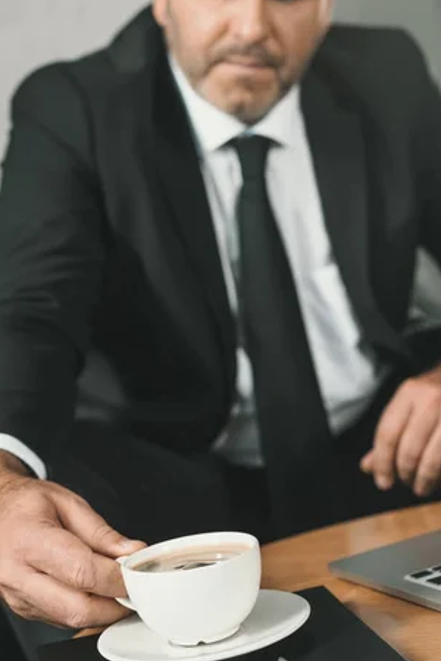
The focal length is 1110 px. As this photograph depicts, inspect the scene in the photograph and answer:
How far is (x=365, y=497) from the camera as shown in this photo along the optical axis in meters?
1.51

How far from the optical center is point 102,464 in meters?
1.29

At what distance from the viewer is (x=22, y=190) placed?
1.38 meters

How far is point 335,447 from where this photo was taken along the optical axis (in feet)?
5.18

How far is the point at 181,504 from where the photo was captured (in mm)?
1343

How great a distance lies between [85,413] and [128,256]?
9.9 inches

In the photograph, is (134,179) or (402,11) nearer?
(134,179)

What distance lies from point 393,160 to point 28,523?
99 centimetres

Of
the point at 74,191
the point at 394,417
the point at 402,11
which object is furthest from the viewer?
the point at 402,11

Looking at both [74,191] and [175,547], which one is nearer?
[175,547]

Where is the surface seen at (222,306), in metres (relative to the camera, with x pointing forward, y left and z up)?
(1.46, 0.00, 0.03)

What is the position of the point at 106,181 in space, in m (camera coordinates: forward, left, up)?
(1.43, 0.15, 0.19)

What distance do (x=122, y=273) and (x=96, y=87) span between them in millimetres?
255

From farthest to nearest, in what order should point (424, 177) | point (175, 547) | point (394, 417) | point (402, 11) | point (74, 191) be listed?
point (402, 11)
point (424, 177)
point (74, 191)
point (394, 417)
point (175, 547)

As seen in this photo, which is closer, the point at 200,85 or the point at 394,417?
the point at 394,417

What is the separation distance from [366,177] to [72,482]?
673 mm

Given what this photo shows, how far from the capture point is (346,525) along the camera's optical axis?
106 centimetres

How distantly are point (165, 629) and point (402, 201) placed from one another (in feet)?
3.42

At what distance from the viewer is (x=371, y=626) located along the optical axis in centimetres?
78

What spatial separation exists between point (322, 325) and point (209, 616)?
961mm

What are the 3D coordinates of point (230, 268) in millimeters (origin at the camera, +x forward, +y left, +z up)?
(1504, -13, 84)

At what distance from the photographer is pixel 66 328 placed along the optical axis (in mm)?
1308

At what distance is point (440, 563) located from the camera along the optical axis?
876 mm
